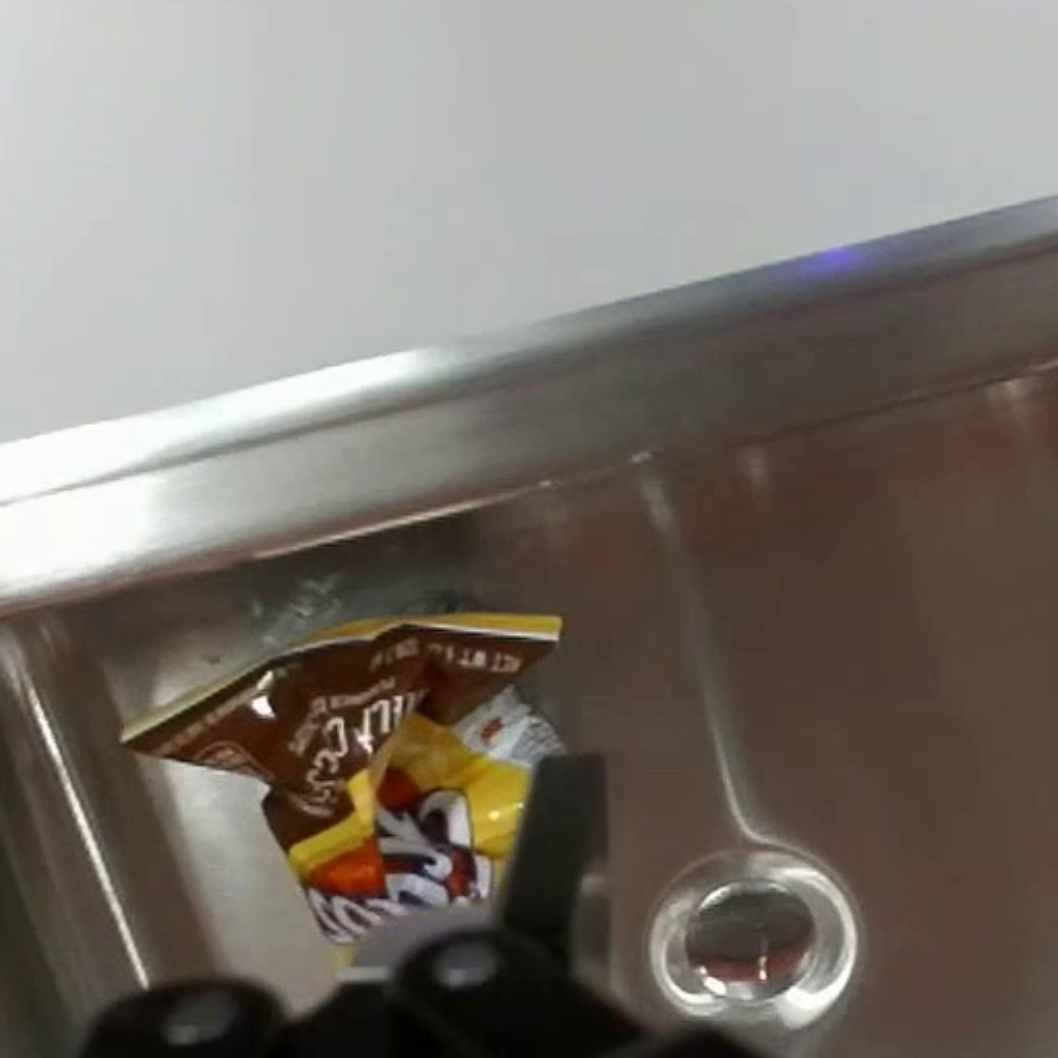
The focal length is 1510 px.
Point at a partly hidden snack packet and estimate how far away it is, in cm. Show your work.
Location: (377, 719)
Endpoints: (326, 630), (412, 909)
Size in the image = sqrt((412 - 326)^2 + (909 - 630)^2) = 292 px
Physical size ≈ 7.9 cm
Depth = focal length * physical size / size in the image = 1510 * 7.9 / 292 = 40.9 cm
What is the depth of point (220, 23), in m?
0.30
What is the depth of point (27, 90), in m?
0.31
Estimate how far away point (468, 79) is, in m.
0.31
